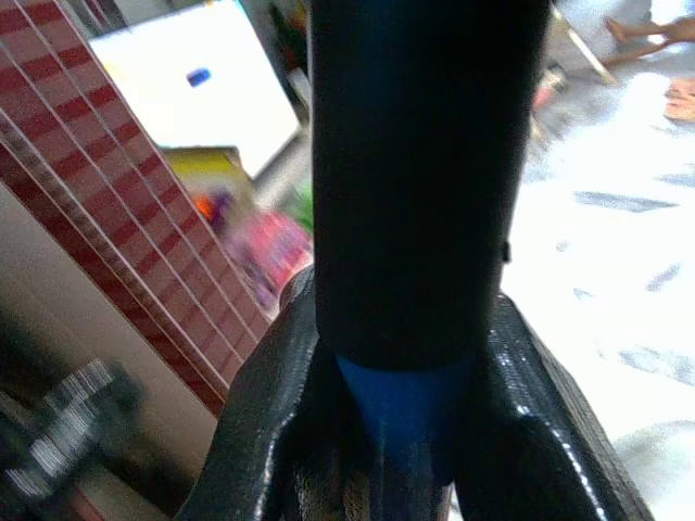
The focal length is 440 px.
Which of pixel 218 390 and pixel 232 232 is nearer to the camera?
pixel 218 390

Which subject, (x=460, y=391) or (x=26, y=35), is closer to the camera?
(x=460, y=391)

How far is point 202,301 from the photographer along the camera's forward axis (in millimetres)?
661

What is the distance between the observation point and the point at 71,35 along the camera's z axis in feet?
1.777

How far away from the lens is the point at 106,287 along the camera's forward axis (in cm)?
57.3

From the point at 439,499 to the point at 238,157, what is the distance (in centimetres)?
113.3

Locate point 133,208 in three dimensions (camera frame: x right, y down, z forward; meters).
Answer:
(-0.287, -0.057, 0.579)

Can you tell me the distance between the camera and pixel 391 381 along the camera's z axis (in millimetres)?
59

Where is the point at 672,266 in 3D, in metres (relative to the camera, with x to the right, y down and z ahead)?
(0.792, 0.035, 1.088)

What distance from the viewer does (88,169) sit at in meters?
0.532

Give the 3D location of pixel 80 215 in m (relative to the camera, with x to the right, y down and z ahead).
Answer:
(-0.317, -0.043, 0.516)

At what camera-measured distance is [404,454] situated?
6.4cm

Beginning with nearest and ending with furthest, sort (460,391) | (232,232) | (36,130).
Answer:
(460,391) < (36,130) < (232,232)

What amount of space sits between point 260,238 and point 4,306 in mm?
460

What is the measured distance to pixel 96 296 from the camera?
60.8 cm

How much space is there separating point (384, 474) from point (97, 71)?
65.5cm

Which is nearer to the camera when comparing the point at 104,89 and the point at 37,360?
the point at 104,89

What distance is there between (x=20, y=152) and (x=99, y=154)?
9.0cm

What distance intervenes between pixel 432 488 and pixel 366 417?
0.019 m

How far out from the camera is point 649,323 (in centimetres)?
99.5

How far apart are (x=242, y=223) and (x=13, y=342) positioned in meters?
0.484

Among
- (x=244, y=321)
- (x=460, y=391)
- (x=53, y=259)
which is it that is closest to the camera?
(x=460, y=391)

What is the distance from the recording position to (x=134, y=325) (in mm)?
614
